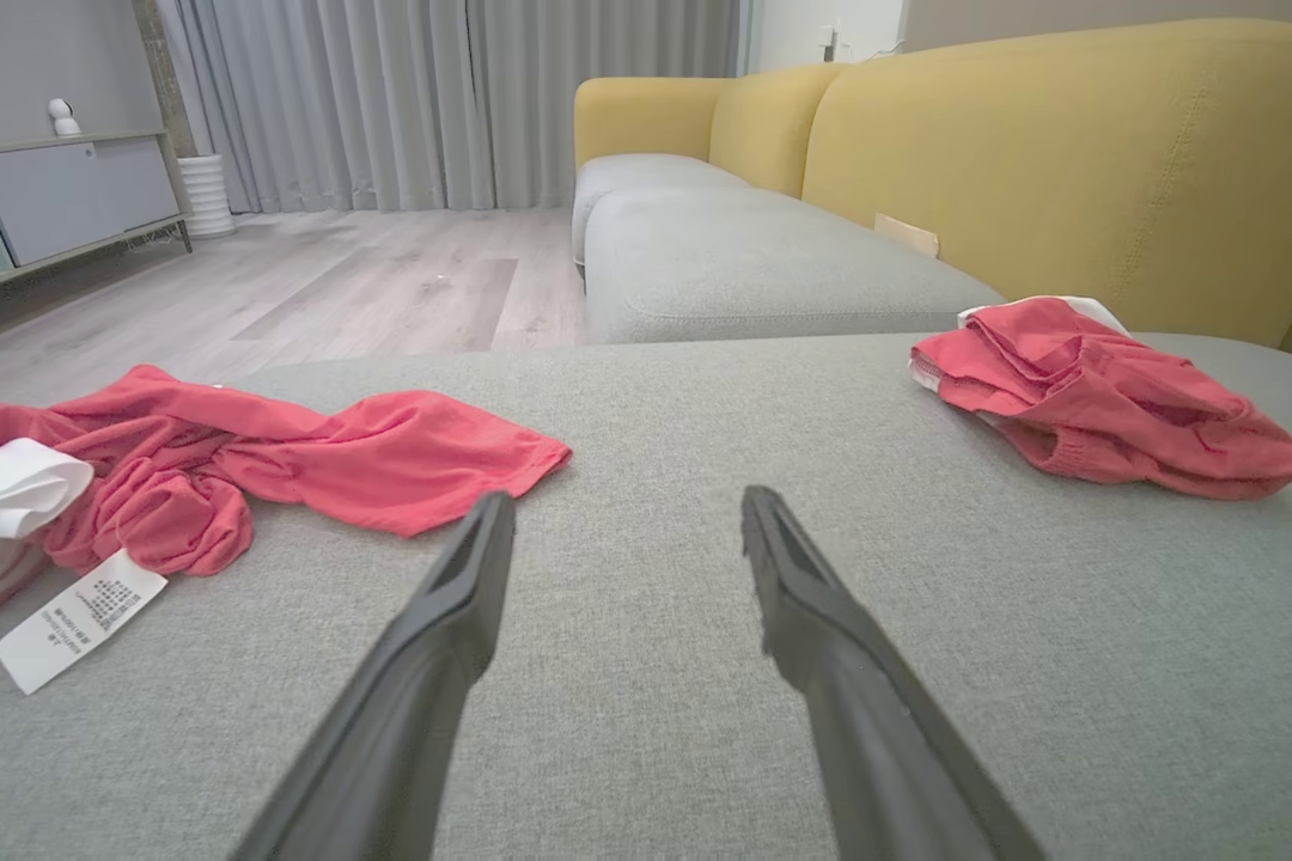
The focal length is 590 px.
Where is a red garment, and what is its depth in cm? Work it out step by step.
Pixel: (1117, 414)
Edges: (1082, 477), (1145, 346)
Span in pixels = sqrt((1145 - 1082)^2 + (477 - 346)^2) = 145 px
Physical span ≈ 7.7 cm
Depth = focal length * physical span / span in pixels = 590 * 7.7 / 145 = 31.3 cm
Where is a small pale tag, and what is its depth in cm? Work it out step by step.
Pixel: (85, 614)
Edges: (62, 593), (99, 643)
Span in pixels = sqrt((99 - 62)^2 + (643 - 593)^2) = 62 px
Physical span ≈ 2.5 cm
Depth = focal length * physical span / span in pixels = 590 * 2.5 / 62 = 23.8 cm
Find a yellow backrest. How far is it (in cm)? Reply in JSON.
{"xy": [1128, 165], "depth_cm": 65.6}
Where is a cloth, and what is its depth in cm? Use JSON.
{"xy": [389, 464], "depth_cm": 28.4}
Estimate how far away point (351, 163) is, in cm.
347.9
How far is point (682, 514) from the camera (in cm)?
29.4
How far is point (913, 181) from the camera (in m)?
1.097
